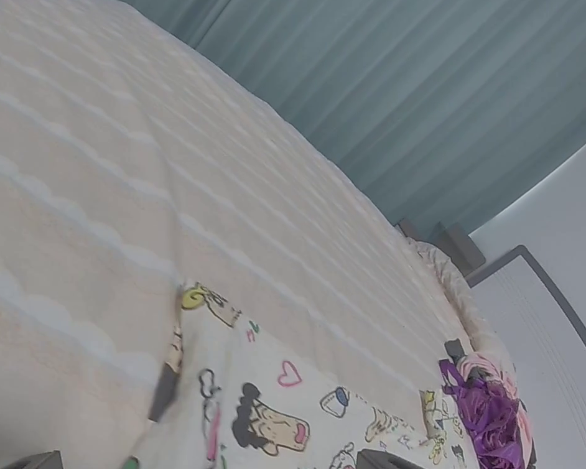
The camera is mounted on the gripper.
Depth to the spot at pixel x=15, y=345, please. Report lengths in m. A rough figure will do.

0.10 m

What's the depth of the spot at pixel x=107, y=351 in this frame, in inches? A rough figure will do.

5 in

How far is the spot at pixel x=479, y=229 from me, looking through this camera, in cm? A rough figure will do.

187 cm

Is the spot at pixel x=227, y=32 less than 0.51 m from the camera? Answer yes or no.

No

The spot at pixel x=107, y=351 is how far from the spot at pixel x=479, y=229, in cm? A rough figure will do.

211 cm

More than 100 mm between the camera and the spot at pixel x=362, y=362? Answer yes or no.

Yes

